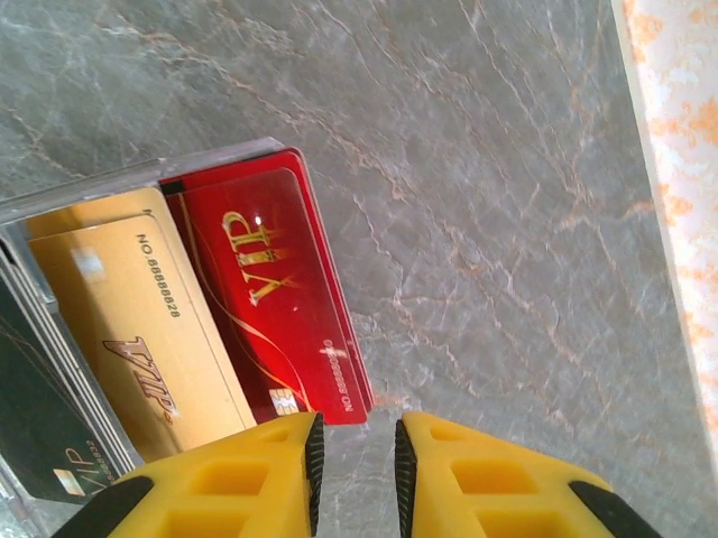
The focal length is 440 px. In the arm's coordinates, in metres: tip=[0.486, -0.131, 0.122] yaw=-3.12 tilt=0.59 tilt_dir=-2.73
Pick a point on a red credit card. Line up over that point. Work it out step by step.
Red credit card: at (264, 291)
Going straight down, the gripper lands at: (272, 349)
Error right in the picture: about -0.002 m
Error up in the picture: about 0.019 m
Picture right, in the arm's axes = (cos(yaw), sin(yaw)) = (cos(-3.12), sin(-3.12)) = (-1.000, -0.022)
Picture up, in the arm's axes = (-sin(yaw), cos(yaw)) = (0.022, -1.000)
Move = error right * picture right + error up * picture up = -0.002 * (-1.000, -0.022) + 0.019 * (0.022, -1.000) = (0.002, -0.019) m
Goal = tip + move = (0.486, -0.131) + (0.002, -0.019) = (0.488, -0.150) m
Distance to move = sqrt(0.002^2 + (-0.019)^2) = 0.019 m
Lined up before the move (within 0.02 m)? 0.019 < 0.02, so yes
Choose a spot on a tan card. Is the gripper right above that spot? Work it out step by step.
Tan card: at (140, 325)
Going straight down, the gripper lands at: (272, 349)
Error right in the picture: about -0.035 m
Error up in the picture: about 0.012 m
Picture right, in the arm's axes = (cos(yaw), sin(yaw)) = (cos(-3.12), sin(-3.12)) = (-1.000, -0.022)
Picture up, in the arm's axes = (-sin(yaw), cos(yaw)) = (0.022, -1.000)
Move = error right * picture right + error up * picture up = -0.035 * (-1.000, -0.022) + 0.012 * (0.022, -1.000) = (0.035, -0.011) m
Goal = tip + move = (0.486, -0.131) + (0.035, -0.011) = (0.521, -0.142) m
Distance to move = sqrt(0.035^2 + (-0.011)^2) = 0.037 m
Lined up (within 0.02 m)? 0.037 >= 0.02, so no
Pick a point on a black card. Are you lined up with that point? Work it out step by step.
Black card: at (34, 426)
Going straight down, the gripper lands at: (272, 349)
Error right in the picture: about -0.066 m
Error up in the picture: about -0.017 m
Picture right, in the arm's axes = (cos(yaw), sin(yaw)) = (cos(-3.12), sin(-3.12)) = (-1.000, -0.022)
Picture up, in the arm's axes = (-sin(yaw), cos(yaw)) = (0.022, -1.000)
Move = error right * picture right + error up * picture up = -0.066 * (-1.000, -0.022) + (-0.017) * (0.022, -1.000) = (0.066, 0.018) m
Goal = tip + move = (0.486, -0.131) + (0.066, 0.018) = (0.552, -0.113) m
Distance to move = sqrt(0.066^2 + 0.018^2) = 0.068 m
Lined up (within 0.02 m)? 0.068 >= 0.02, so no
